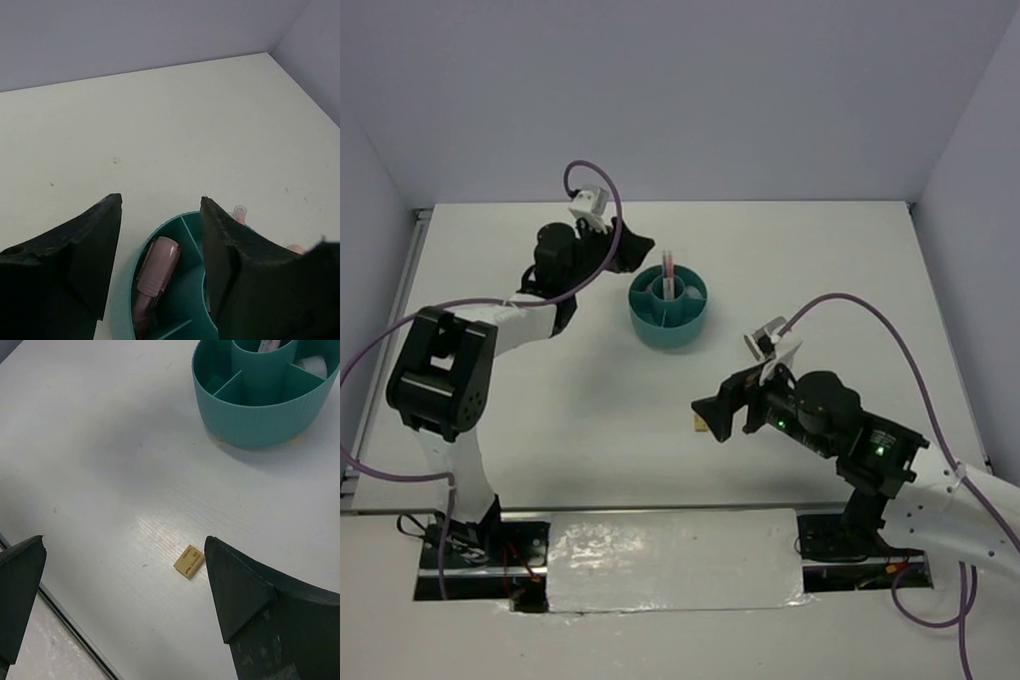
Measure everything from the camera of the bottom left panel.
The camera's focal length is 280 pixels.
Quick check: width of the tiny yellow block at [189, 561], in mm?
The real width of the tiny yellow block at [189, 561] is roughly 24mm.
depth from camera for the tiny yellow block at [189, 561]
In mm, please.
The depth of the tiny yellow block at [189, 561] is 316mm.
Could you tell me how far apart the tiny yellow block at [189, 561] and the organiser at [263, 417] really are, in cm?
The distance separating the tiny yellow block at [189, 561] and the organiser at [263, 417] is roughly 17.0cm.
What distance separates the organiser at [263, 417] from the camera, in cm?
From the lens, the organiser at [263, 417] is about 27.8cm away.
